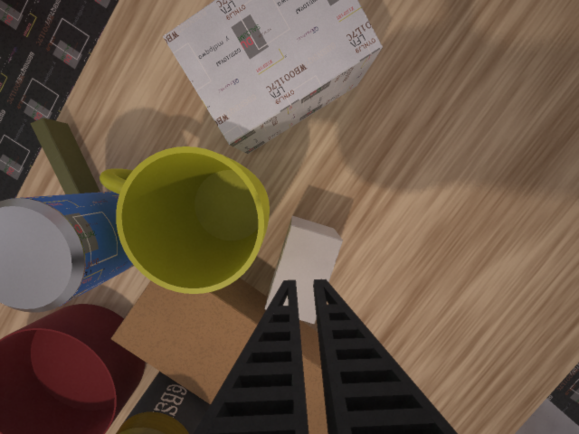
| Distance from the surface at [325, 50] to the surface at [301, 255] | 6 inches |
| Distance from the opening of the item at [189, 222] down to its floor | 4 inches |
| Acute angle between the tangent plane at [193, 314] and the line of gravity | 90 degrees |
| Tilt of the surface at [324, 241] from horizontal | 0 degrees |
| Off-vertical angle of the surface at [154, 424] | 1 degree |
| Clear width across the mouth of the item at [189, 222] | 3 inches |
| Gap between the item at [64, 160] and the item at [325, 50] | 5 inches |
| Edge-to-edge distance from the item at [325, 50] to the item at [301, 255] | 3 inches |
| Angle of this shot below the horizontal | 82 degrees |
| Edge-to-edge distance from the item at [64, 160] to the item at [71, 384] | 4 inches |
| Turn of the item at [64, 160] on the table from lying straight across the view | 68 degrees |
